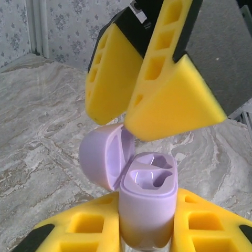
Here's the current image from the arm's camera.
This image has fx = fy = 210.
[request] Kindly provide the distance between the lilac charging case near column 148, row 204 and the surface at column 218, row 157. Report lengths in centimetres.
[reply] 46.9 centimetres
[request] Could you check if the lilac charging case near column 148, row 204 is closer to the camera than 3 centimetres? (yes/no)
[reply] no
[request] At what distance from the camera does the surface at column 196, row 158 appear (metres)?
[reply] 0.457 metres
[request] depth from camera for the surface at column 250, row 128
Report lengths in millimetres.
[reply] 597 millimetres
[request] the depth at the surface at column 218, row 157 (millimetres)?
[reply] 475 millimetres
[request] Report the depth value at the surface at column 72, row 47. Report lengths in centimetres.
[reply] 70.6 centimetres
